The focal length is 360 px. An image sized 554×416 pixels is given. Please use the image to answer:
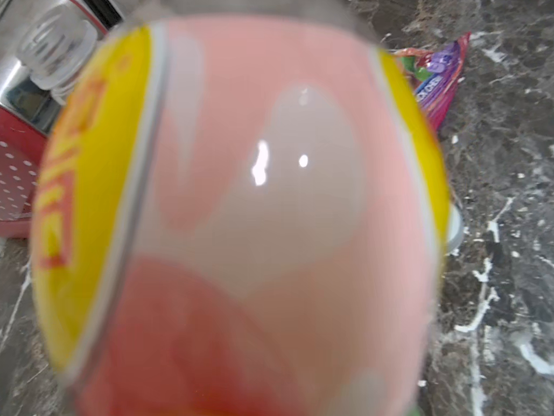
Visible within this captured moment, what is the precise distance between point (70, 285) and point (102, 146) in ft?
0.059

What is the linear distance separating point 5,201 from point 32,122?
13.4 centimetres

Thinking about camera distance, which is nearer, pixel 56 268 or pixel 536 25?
pixel 56 268

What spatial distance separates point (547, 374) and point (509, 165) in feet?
0.410

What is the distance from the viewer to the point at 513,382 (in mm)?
206

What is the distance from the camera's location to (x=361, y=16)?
0.398 metres

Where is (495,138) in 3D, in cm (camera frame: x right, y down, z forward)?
(15.4, -4.7, 27.6)

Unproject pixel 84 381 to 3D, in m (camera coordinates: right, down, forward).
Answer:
(-0.025, 0.021, 0.045)

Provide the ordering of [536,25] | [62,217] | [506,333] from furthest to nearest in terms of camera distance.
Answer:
[536,25], [506,333], [62,217]

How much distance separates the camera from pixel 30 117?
288 millimetres

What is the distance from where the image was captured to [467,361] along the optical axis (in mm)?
218

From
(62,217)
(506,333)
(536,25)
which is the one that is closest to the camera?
(62,217)

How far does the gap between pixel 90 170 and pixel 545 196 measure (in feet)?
0.907

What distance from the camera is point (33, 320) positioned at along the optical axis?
0.378 m

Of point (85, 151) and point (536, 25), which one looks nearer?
point (85, 151)

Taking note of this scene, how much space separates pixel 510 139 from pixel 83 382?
0.987 feet

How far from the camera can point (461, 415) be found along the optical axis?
0.206 meters

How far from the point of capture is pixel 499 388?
20.7 cm

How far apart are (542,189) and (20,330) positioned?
493 mm

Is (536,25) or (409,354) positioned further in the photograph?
(536,25)

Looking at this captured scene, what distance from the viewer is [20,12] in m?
0.308

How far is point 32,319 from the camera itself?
0.379m

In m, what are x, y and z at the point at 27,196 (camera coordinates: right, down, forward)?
(-0.259, -0.011, 0.351)
